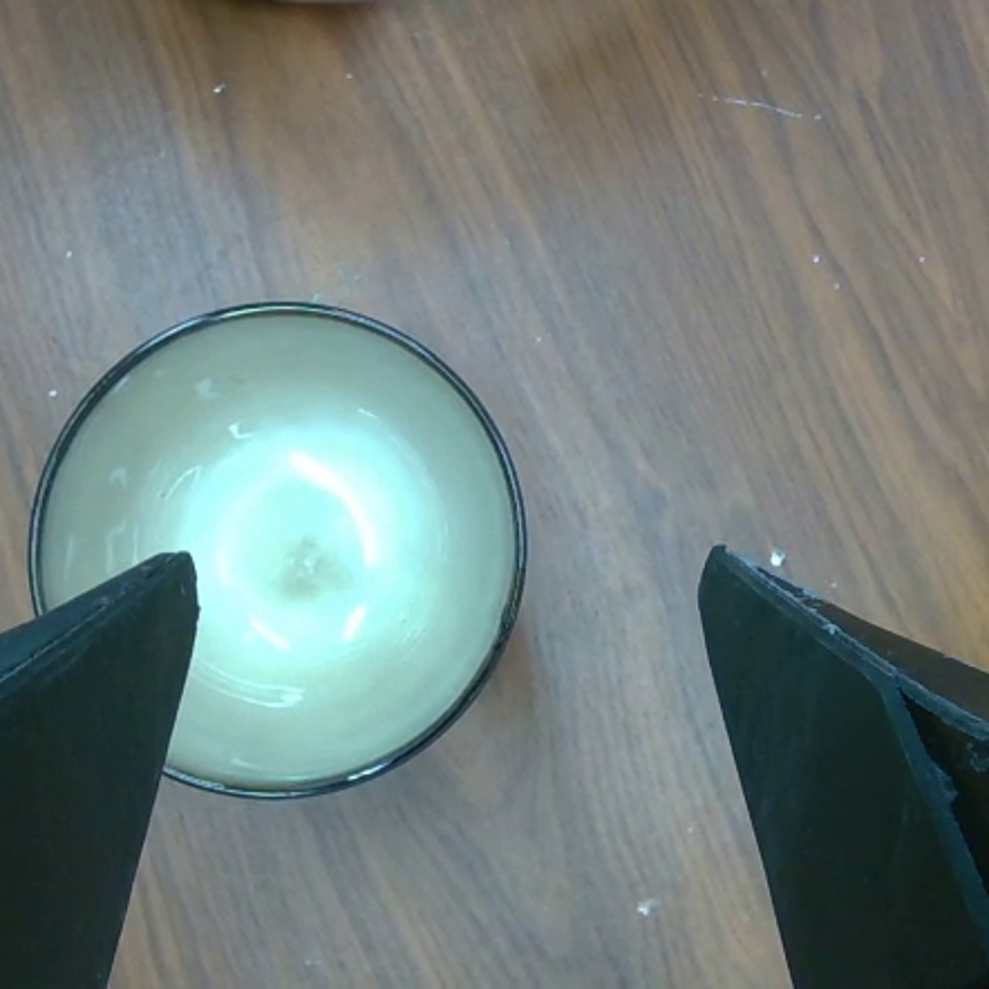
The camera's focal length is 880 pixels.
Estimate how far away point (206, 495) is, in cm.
28.0
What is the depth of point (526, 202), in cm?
30.8
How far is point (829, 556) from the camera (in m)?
0.29
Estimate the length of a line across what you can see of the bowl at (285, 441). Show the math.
True span ≈ 12.9 cm
Opposite edges: (135, 350), (440, 733)
Span in the image = √((440 − 135)² + (733 − 350)²) = 490 px
